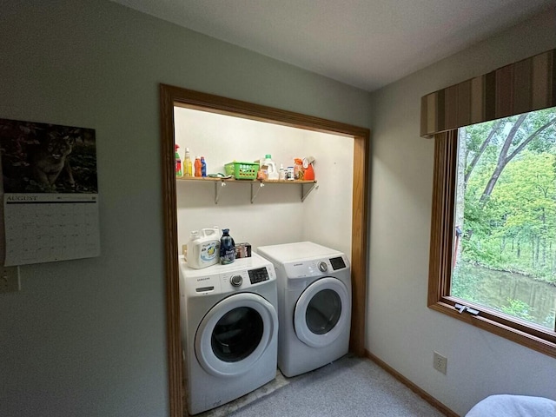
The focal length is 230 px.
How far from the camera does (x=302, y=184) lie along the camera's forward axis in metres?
2.77

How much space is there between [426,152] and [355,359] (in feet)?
5.93

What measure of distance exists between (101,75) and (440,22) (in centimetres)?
163

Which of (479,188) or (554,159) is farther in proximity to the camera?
(479,188)

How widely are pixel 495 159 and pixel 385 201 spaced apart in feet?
2.28

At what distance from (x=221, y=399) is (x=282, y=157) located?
2.23m

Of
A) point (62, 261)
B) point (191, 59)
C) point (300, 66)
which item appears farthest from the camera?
point (300, 66)

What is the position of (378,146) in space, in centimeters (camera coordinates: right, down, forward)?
(83, -51, 191)

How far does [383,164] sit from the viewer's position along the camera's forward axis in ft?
6.14

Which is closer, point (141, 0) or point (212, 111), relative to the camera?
point (141, 0)

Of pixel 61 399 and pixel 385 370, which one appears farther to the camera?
pixel 385 370

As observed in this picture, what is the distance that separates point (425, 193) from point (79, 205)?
77.3 inches

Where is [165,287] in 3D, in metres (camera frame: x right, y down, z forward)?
(-0.61, 0.43, 1.25)

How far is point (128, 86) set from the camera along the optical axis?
1.10 meters

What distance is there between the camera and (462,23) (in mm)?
1146

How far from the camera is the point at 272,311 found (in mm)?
1640

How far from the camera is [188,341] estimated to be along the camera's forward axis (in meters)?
1.43

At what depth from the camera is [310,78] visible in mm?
1639

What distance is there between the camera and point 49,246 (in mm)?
978

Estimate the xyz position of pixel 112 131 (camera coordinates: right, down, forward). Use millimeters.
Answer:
(-773, -359, 1083)

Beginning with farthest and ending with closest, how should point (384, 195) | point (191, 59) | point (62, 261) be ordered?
point (384, 195) > point (191, 59) > point (62, 261)

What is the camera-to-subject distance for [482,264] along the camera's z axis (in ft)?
4.66

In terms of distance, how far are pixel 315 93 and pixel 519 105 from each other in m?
1.09
